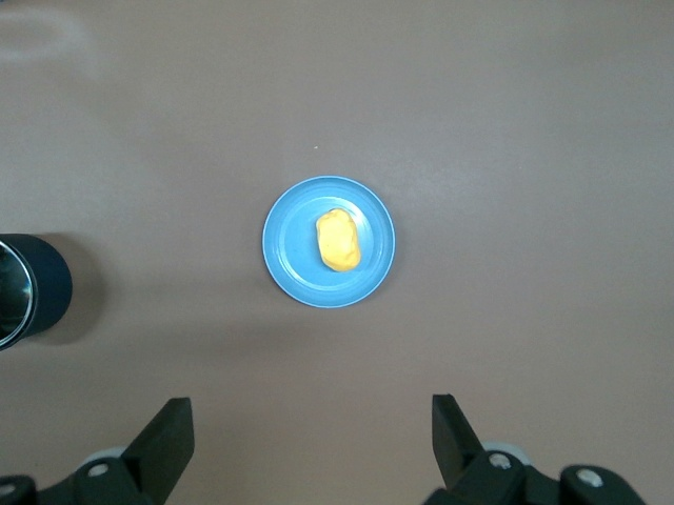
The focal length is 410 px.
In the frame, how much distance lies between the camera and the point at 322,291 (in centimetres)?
62.4

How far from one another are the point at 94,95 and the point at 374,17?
43.9cm

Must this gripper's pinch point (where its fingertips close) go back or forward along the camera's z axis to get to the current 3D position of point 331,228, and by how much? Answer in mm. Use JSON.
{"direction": "forward", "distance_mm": 417}

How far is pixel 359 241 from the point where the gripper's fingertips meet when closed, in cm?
46.4

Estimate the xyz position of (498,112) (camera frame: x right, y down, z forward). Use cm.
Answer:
(24.1, -21.6, 61.4)

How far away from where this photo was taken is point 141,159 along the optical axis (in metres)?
0.620

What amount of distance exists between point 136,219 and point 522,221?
59.7cm

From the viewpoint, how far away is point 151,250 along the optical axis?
631mm

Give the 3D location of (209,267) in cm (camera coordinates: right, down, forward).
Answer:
(-20.3, 2.1, 63.3)

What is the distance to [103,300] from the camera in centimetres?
63.7

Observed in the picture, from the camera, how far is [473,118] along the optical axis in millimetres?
615

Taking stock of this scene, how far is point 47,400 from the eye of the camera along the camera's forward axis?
0.649 metres

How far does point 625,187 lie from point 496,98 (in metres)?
0.243

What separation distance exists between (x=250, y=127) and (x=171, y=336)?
0.348 metres

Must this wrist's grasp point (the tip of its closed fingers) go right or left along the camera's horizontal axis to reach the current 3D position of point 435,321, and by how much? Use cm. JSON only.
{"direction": "right", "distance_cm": 16.1}

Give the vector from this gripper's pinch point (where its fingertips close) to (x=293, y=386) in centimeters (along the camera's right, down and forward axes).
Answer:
(-6.3, 15.1, 48.3)

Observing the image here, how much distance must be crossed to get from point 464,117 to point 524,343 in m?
0.365

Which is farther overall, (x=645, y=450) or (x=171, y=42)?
(x=645, y=450)

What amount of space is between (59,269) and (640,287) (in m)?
0.896

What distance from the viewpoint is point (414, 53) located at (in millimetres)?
607

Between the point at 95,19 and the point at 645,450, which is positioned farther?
the point at 645,450

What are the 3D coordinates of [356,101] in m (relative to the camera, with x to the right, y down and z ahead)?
(0.026, -0.230, 0.613)

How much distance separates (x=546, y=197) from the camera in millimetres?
623

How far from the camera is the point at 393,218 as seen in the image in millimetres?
626
